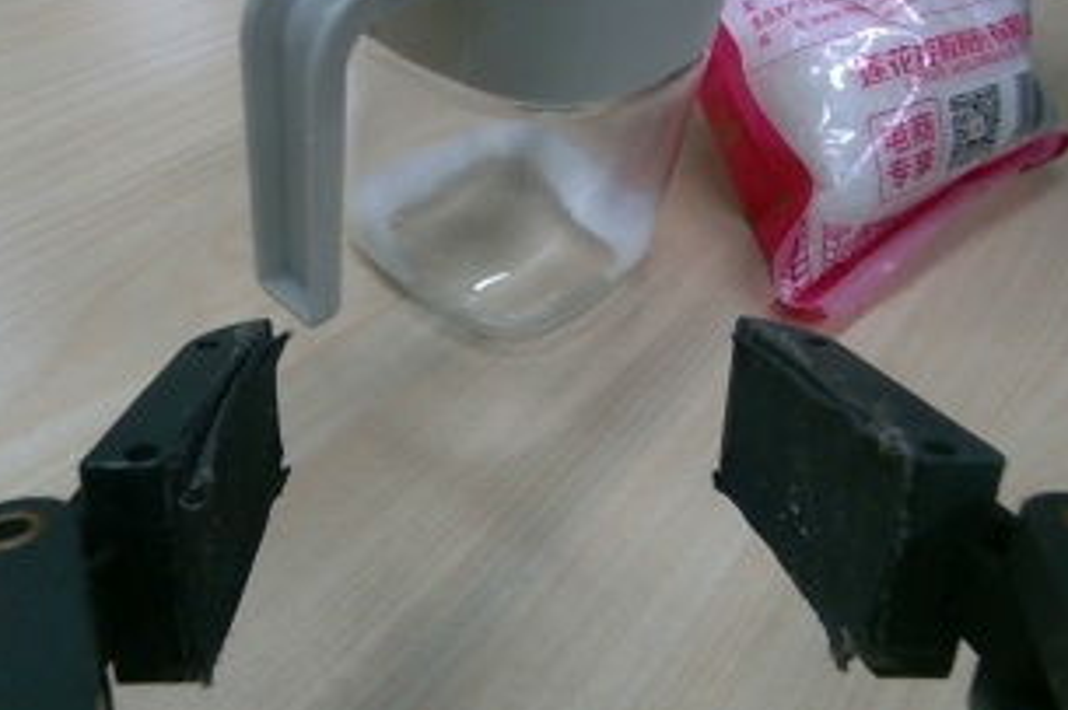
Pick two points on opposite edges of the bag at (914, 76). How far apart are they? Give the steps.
True span ≈ 9.4 cm
Edge pixels: (713, 123), (1030, 50)
Apparent span = √((1030 − 713)² + (123 − 50)²) = 325 px
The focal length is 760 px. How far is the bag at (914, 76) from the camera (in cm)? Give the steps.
Distance = focal length × true span ÷ apparent span = 760 × 9.4 ÷ 325 = 22.0 cm
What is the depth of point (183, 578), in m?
0.067
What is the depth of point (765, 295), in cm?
21.2
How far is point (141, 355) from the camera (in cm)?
18.4
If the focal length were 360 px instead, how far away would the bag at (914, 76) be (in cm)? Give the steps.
Distance = focal length × true span ÷ apparent span = 360 × 9.4 ÷ 325 = 10.4 cm
